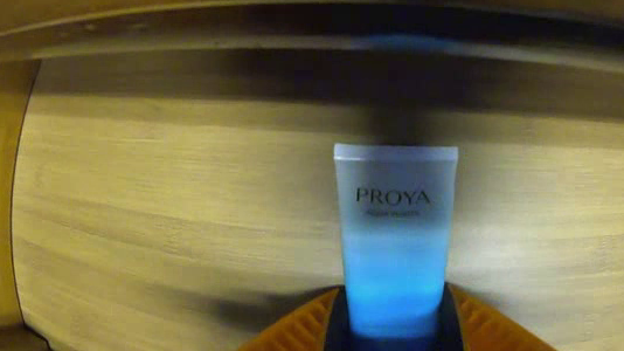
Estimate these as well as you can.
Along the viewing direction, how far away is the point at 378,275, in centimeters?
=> 11.0 cm.
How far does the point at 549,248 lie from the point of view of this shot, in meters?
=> 0.121 m.
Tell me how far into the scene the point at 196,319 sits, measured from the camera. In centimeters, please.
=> 15.8 cm.
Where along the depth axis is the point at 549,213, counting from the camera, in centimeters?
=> 11.9 cm.
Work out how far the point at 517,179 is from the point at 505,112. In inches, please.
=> 1.1 in.
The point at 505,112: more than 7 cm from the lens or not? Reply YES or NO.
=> YES.
